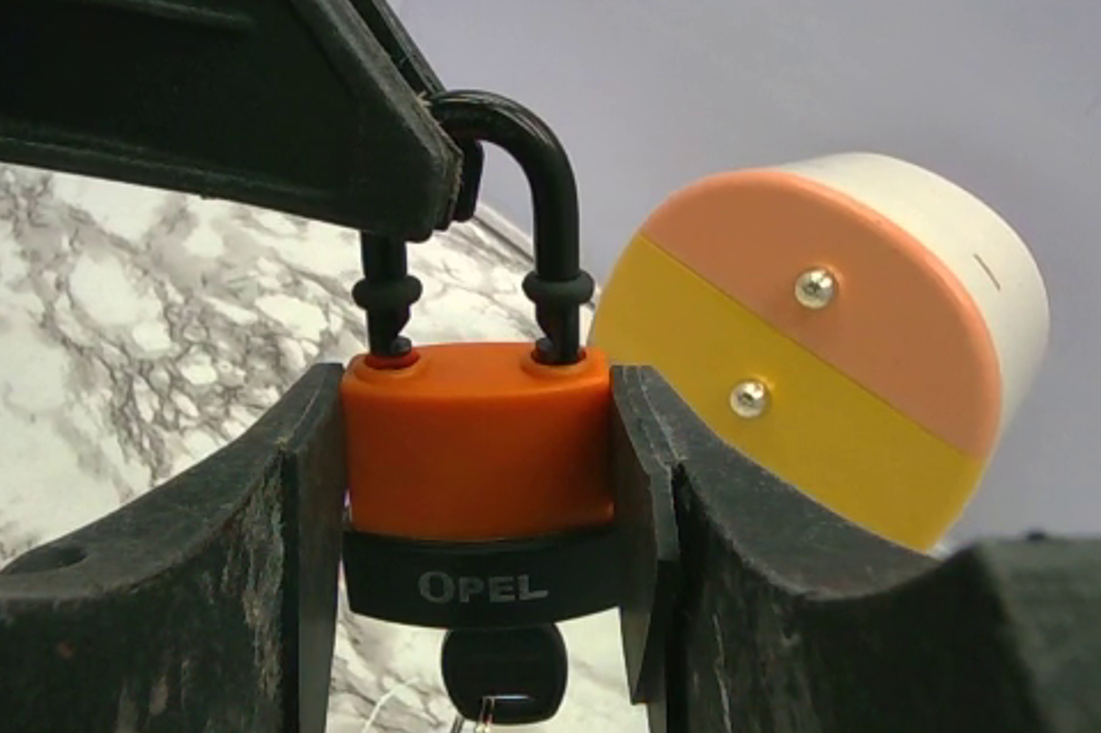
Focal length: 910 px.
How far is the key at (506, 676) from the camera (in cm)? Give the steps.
Physical size ≈ 2.0 cm
Edges: (444, 680), (566, 673)
Apparent size = √((566 − 444)² + (680 − 673)²) = 122 px
Depth = focal length × physical size / apparent size = 910 × 2.0 / 122 = 14.9 cm
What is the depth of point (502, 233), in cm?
87.7
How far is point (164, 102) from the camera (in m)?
0.126
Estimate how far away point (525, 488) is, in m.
0.136
